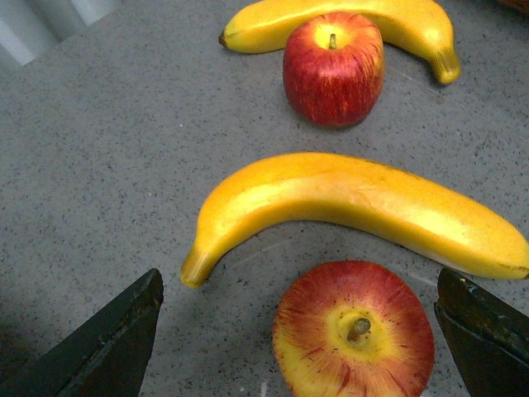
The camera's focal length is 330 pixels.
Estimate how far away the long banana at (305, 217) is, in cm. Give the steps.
Physical span ≈ 16.3 cm
Endpoints: (198, 220), (494, 213)
Span in the image = √((494 - 198)² + (220 - 213)²) = 296 px
Depth = focal length × physical span / span in the image = 330 × 16.3 / 296 = 18.2 cm
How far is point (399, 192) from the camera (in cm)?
17.5
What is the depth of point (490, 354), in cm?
7.8
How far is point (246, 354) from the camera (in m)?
0.184
